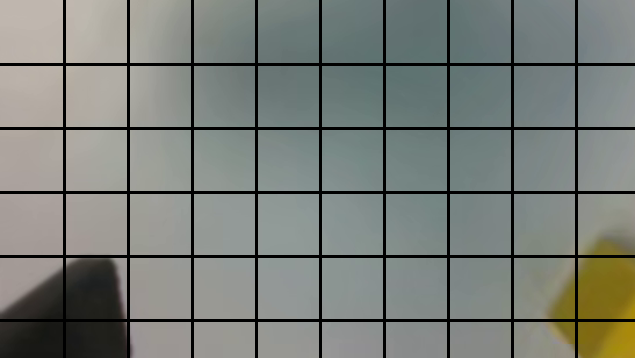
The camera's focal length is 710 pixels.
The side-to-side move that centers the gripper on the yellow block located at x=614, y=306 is 3.8 inches right.
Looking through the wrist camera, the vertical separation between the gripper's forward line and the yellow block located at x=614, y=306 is 4.4 inches down.
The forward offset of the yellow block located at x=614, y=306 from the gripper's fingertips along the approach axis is 5.1 inches.
